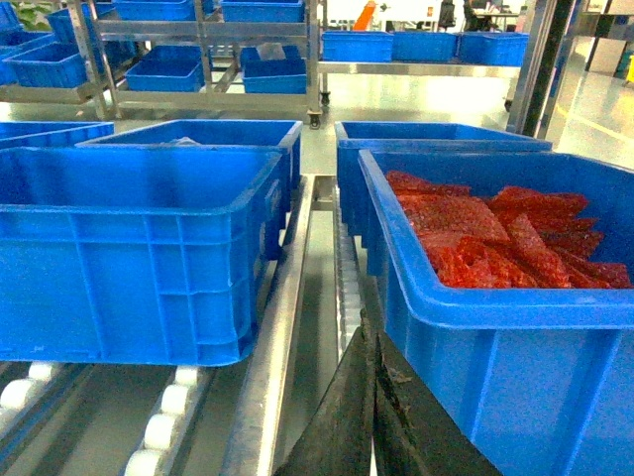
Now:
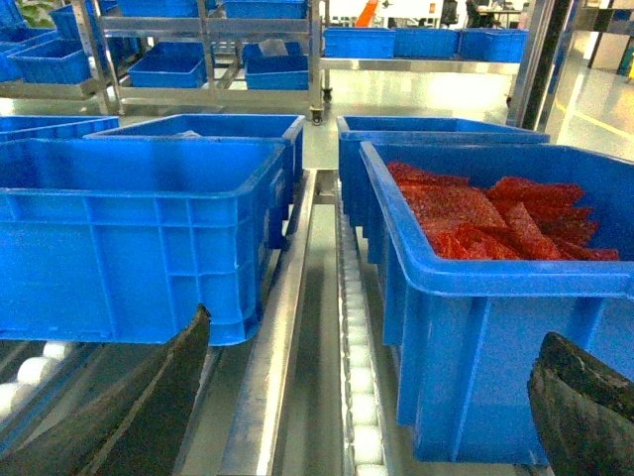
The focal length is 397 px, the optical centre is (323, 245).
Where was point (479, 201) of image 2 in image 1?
[481, 212]
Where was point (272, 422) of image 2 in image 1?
[268, 453]
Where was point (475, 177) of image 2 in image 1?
[476, 186]
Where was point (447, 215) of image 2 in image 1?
[448, 227]
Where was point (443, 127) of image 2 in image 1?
[442, 134]
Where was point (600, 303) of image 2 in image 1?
[616, 335]
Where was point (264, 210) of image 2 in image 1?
[259, 223]
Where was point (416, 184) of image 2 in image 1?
[416, 194]
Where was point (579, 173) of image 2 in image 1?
[582, 182]
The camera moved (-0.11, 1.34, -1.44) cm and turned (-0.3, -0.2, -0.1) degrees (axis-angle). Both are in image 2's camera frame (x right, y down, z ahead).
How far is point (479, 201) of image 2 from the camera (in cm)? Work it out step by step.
Same point in image 1: (481, 212)
Lens distortion: small
With the camera's turn undone = (481, 212) rotated by (0.3, 0.2, 0.1) degrees = (483, 210)
Parallax in y = 210 - 201 = 9 px, too small to triangulate
Estimated depth ≈ 54.7 cm
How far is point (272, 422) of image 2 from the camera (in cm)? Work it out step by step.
Same point in image 1: (268, 453)
Lens distortion: small
With the camera's turn undone = (268, 453) rotated by (0.3, 0.2, 0.1) degrees = (269, 450)
Parallax in y = 450 - 422 = 28 px
Pixels from centre = 450 - 245 = 205 px
Depth = (focal length * move down - pixels from centre * move ahead) / parallax = (397 * 1.34 - 205 * (-1.44)) / 28 = (531.98 - (-295.2)) / 28 = 827.18 / 28 = 29.5 cm
